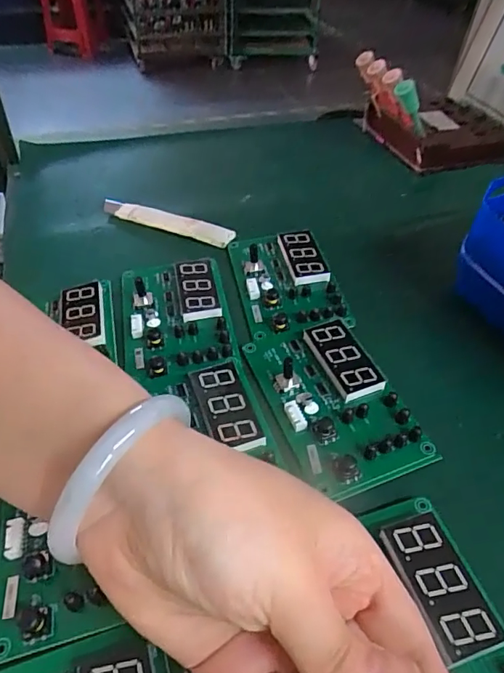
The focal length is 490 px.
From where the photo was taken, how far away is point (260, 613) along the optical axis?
0.141 m

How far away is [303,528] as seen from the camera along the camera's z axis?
154mm

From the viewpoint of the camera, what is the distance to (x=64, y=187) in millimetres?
513

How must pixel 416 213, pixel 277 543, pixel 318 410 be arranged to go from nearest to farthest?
pixel 277 543 → pixel 318 410 → pixel 416 213

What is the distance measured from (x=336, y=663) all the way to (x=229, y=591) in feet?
0.140

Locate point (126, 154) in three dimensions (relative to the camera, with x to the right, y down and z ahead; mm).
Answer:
(-141, -205, 552)

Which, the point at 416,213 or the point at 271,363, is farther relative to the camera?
the point at 416,213

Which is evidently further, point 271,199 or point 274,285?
point 271,199

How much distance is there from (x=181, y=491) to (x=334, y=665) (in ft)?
0.231

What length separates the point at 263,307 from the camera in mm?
368

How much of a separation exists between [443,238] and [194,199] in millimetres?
257

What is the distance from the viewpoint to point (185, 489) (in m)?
0.143

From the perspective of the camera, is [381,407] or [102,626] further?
[381,407]

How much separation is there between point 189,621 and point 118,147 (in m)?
0.529

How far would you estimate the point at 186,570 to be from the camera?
0.141 meters

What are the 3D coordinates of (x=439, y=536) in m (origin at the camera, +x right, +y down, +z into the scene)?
(0.091, 0.097, 0.237)

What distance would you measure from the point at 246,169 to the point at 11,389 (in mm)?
421

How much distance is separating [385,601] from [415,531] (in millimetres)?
81

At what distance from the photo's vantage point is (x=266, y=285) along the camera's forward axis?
381 millimetres

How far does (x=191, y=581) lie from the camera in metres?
0.141

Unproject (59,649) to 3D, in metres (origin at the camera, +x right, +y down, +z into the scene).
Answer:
(-0.083, 0.135, 0.210)

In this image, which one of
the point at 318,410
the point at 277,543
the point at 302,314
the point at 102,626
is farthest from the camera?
the point at 302,314

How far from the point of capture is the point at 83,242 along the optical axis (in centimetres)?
45.8
